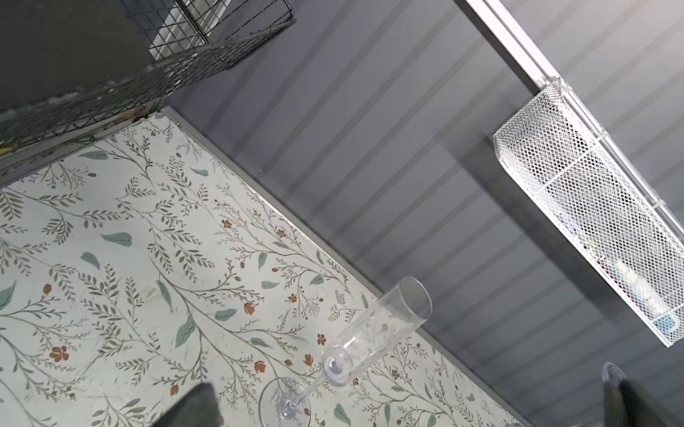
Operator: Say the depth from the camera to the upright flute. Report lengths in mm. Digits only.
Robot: 418
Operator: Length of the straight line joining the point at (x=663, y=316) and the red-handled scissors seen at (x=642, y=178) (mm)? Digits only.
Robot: Not in view
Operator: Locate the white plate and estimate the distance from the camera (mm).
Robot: No white plate in view
